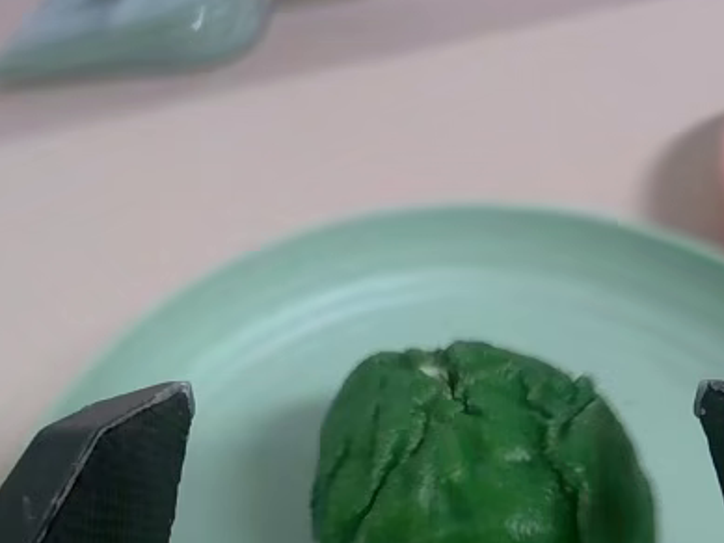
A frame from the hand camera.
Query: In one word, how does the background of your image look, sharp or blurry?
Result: Blurry
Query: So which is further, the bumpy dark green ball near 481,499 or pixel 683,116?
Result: Pixel 683,116
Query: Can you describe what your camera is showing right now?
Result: A rounded, creased dark green object sits on a pale mint green plate, with dark gripper fingers visible on either side. The plate rests on a pale pinkish surface. A blurry blue-green object is at the top left, and part of another blurry item shows at the right edge.
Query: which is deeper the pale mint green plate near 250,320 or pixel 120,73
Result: Pixel 120,73
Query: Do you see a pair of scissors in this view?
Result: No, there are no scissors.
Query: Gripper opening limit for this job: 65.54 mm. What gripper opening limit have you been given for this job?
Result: The gripper opening limit is 65.54 mm.
